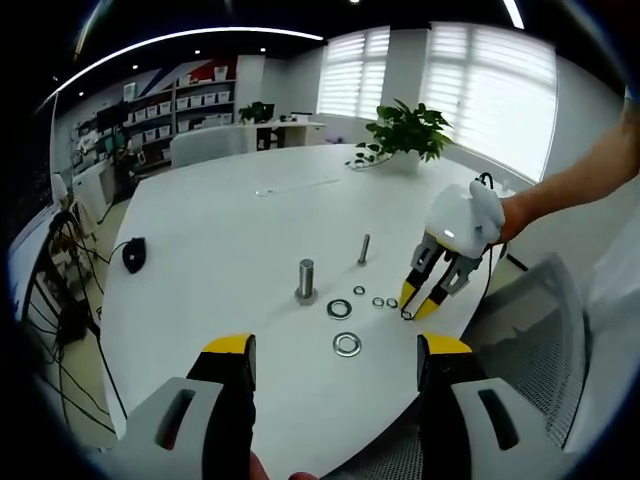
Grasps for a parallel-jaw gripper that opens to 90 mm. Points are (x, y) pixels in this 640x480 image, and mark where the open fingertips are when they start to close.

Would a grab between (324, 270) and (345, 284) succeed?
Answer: No

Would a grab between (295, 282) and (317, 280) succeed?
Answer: Yes

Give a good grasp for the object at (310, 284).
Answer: [[291, 292], [319, 269]]

